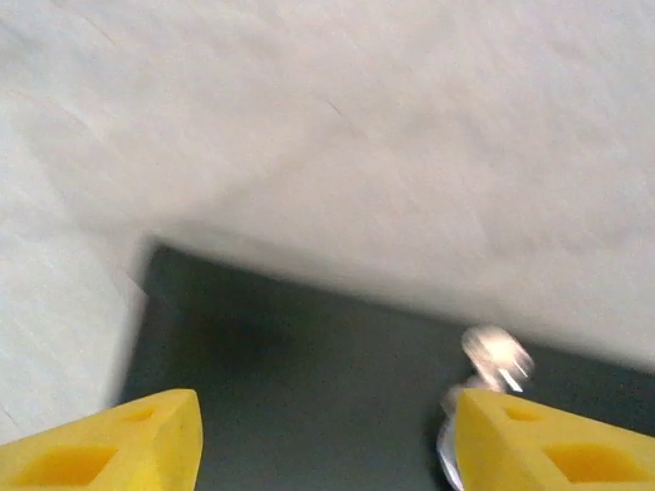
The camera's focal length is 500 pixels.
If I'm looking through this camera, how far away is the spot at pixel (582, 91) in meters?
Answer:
0.380 m
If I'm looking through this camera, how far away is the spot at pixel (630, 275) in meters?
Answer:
0.397 m
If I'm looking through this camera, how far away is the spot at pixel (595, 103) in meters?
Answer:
0.383 m
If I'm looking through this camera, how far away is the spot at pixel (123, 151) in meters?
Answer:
0.309 m
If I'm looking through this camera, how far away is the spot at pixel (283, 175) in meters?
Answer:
0.332 m
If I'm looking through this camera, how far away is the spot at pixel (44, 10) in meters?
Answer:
0.295 m
